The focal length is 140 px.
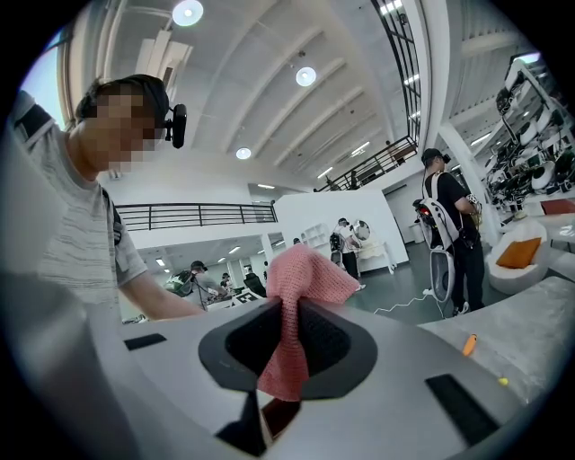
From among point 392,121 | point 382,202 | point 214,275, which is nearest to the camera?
point 382,202

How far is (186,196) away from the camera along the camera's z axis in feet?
12.626

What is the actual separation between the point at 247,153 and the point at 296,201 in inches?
97.88

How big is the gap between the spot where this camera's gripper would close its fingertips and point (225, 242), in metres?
4.983

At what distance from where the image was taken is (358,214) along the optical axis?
11.769 ft

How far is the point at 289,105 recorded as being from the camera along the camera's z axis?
4.006 m

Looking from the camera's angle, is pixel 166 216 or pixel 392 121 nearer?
pixel 166 216

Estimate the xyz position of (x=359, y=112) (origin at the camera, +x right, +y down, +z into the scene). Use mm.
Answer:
(3154, -5402, 4620)

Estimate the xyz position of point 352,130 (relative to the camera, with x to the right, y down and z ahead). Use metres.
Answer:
(3.125, -5.066, 5.584)

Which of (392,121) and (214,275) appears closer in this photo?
(392,121)

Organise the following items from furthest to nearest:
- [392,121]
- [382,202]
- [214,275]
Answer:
[214,275], [392,121], [382,202]

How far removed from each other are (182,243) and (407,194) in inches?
308.86

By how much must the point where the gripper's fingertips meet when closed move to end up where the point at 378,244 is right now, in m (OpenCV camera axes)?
(2.261, 0.303, 3.010)

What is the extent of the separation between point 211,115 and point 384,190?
22.303 ft

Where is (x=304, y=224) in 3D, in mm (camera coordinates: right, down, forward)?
(475, -239, 4756)

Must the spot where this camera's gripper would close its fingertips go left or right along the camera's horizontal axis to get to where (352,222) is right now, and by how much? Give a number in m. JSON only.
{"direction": "right", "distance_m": 1.786}

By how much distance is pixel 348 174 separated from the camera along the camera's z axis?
581.5cm

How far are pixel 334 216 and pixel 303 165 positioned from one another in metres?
4.847

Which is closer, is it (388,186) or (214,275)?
(388,186)

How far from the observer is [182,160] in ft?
12.946

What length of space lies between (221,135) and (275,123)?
2185 mm

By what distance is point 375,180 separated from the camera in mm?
4319

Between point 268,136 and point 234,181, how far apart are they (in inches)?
94.75

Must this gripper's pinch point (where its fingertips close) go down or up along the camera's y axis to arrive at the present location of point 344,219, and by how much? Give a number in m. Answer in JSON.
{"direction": "up", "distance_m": 0.374}

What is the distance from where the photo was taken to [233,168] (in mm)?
5353

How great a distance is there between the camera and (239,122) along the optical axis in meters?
3.991

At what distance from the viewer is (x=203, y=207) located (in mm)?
4120
